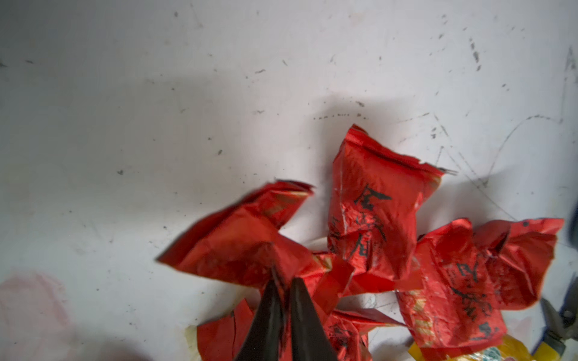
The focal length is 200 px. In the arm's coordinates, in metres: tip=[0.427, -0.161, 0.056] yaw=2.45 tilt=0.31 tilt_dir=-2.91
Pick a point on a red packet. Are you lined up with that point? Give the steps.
Red packet: at (514, 246)
Where the gripper would land: (274, 244)
Error right in the picture ≈ 0.152 m
Error up in the picture ≈ 0.000 m
Picture right, in the arm's axes = (cos(yaw), sin(yaw)) = (cos(2.45), sin(2.45)) = (-0.770, 0.638)
Picture up, in the arm's axes = (-sin(yaw), cos(yaw)) = (-0.638, -0.770)
Move = error right * picture right + error up * picture up = 0.152 * (-0.770, 0.638) + 0.000 * (-0.638, -0.770) = (-0.117, 0.097) m
Target = tip + move = (0.427, -0.161) + (-0.117, 0.097) = (0.310, -0.064) m
Distance to move = sqrt((-0.117)^2 + 0.097^2) = 0.152 m
Lined up (within 0.02 m)? 0.152 >= 0.02, so no
